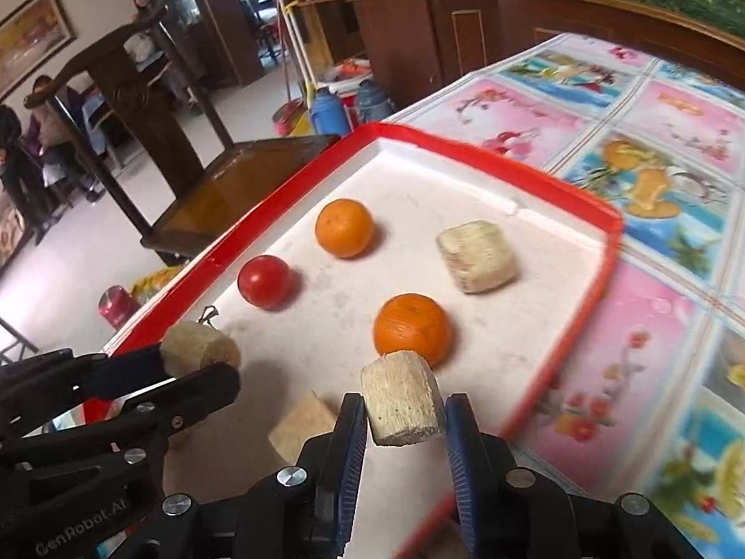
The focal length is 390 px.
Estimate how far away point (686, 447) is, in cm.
13.3
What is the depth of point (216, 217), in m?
0.770
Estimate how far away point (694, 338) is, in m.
0.161
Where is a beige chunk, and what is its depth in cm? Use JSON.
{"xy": [405, 413], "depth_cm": 10.8}
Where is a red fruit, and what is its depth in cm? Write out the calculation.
Location: (264, 278)
Endpoints: (252, 304), (276, 257)
Apparent span = √((276 − 252)² + (304 − 257)²) = 53 px
Actual span ≈ 3.0 cm
Depth = focal length × actual span / apparent span = 390 × 3.0 / 53 = 22.1 cm
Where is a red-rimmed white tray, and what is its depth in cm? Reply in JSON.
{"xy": [423, 185], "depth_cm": 25.7}
